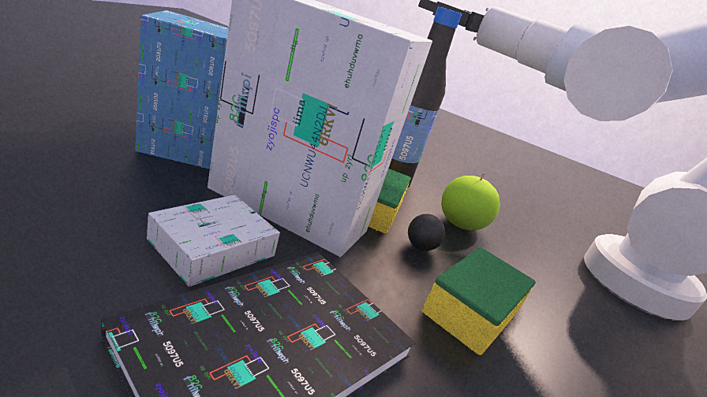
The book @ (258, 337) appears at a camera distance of 27.5 cm.
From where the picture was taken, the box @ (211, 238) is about 33.2 cm away.
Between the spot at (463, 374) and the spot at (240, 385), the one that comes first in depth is the spot at (240, 385).
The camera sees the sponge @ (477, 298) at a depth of 33.8 cm.
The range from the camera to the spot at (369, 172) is 36.7 cm.
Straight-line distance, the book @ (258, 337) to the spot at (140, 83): 31.0 cm.
